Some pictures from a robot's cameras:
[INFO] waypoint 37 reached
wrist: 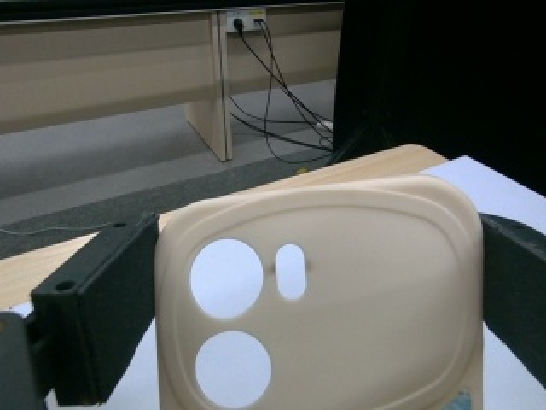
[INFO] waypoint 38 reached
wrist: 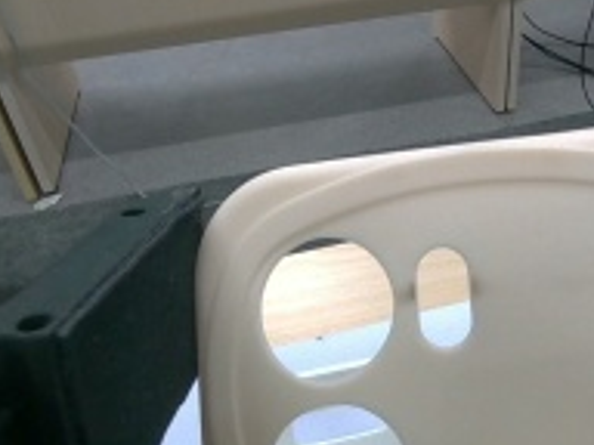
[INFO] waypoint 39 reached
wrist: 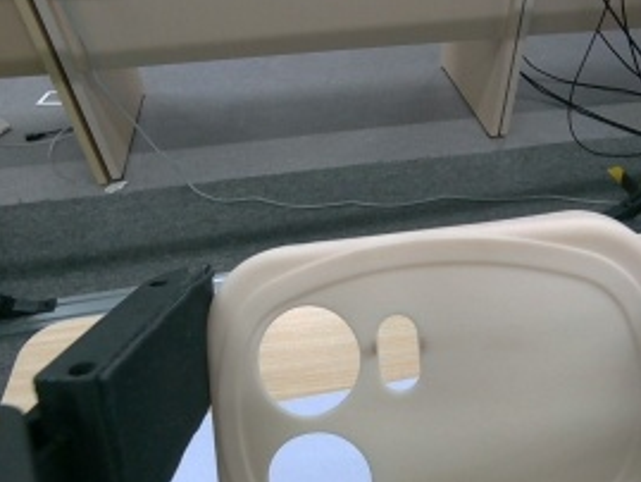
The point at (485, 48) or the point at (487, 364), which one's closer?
The nearer one is the point at (487, 364).
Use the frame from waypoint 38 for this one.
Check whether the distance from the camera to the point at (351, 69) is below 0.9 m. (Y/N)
N
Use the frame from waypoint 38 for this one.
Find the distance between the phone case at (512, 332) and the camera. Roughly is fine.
0.1 m from the camera.
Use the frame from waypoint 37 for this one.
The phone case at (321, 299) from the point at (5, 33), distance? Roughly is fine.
roughly 1.6 m
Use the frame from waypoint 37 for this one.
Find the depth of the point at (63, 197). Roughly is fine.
1.6 m from the camera.
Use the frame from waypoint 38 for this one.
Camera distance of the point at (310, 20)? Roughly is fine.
It's about 1.6 m away.
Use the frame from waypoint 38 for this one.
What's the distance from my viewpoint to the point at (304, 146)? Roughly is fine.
About 1.8 m from the camera.
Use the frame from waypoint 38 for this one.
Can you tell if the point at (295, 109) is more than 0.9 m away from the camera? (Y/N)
Y
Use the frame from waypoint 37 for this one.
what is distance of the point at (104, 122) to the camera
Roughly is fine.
Depth: 2.2 m.
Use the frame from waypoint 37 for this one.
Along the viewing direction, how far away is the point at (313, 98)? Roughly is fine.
It's roughly 2.4 m from the lens.
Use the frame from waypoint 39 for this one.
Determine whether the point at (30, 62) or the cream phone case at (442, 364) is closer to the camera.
The cream phone case at (442, 364), I think.
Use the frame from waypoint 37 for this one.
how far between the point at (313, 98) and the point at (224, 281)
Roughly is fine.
Around 2.2 m, point to point.
